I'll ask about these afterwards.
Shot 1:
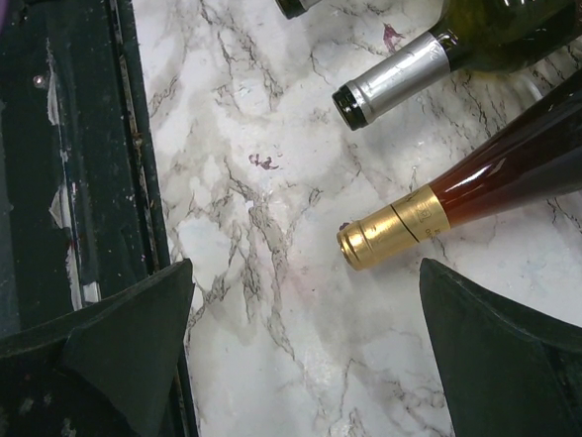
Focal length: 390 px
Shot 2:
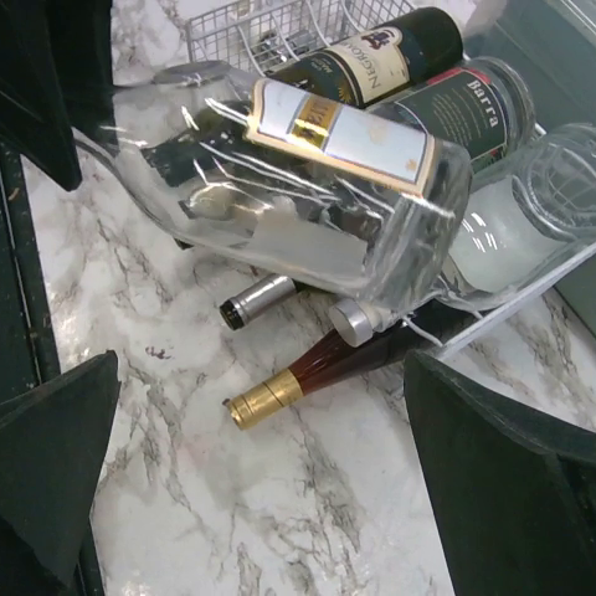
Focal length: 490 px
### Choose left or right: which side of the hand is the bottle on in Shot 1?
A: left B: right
B

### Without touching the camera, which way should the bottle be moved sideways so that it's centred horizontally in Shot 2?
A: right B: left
B

